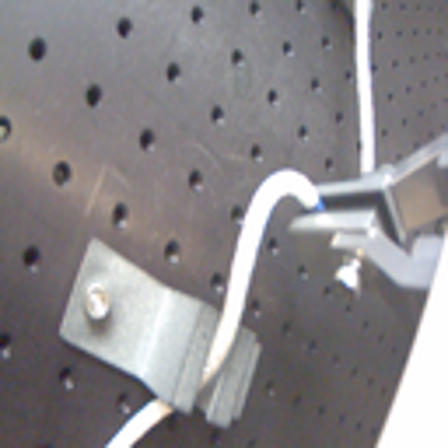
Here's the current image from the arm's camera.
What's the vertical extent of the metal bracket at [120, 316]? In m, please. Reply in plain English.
Its top is 0.028 meters up.
